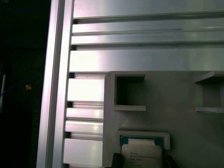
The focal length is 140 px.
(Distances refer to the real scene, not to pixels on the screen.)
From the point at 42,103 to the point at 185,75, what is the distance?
18.8cm

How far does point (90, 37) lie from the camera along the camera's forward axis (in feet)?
0.627

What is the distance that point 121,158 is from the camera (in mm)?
125

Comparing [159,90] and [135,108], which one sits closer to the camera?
[135,108]

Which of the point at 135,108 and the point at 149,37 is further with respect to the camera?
the point at 149,37

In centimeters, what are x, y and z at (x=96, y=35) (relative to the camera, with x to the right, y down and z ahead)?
(-2.1, -7.0, 19.1)

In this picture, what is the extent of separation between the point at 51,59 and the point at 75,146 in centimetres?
12.0

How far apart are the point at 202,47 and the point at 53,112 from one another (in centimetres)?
21.0

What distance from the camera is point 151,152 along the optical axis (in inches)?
4.73

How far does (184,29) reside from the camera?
0.177 meters

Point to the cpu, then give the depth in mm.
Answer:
(141, 154), 121 mm

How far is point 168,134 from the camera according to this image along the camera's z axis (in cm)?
15.0

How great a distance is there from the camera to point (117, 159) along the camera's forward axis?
126 mm

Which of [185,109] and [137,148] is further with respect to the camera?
[185,109]

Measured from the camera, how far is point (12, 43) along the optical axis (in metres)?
1.076

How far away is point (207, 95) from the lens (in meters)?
0.160

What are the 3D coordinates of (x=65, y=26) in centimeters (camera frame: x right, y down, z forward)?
(-6.7, -8.4, 19.4)
